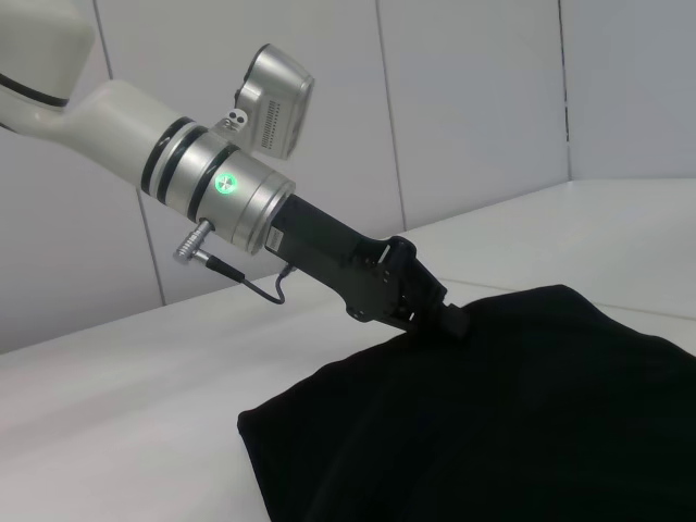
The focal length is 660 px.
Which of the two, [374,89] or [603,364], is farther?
[374,89]

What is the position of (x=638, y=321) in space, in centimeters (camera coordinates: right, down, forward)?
(22.0, 4.5, 51.4)

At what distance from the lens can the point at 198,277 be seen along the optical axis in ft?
2.887

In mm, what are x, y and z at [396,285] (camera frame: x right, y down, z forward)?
(27, 15, 435)

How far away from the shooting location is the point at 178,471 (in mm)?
399

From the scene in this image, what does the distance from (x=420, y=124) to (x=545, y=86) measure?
0.954 ft

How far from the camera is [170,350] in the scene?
2.074 ft

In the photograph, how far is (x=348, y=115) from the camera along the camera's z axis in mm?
970

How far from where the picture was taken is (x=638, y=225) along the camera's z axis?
2.722 ft

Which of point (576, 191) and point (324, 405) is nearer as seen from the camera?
point (324, 405)

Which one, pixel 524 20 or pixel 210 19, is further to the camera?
pixel 524 20

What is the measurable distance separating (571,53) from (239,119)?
0.892 m

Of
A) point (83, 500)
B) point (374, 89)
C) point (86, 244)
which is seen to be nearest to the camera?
point (83, 500)

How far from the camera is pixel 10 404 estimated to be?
1.823 feet

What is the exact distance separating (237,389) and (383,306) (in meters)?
0.142

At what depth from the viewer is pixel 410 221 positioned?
106.5 cm

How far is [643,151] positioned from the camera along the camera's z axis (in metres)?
1.138

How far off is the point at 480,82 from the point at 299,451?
863 millimetres

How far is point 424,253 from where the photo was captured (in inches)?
33.81

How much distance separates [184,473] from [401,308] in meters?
0.175

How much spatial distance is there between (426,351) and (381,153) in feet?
1.935

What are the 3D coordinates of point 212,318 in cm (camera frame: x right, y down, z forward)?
(-15.5, 6.0, 71.7)

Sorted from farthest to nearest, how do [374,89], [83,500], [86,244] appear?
1. [374,89]
2. [86,244]
3. [83,500]
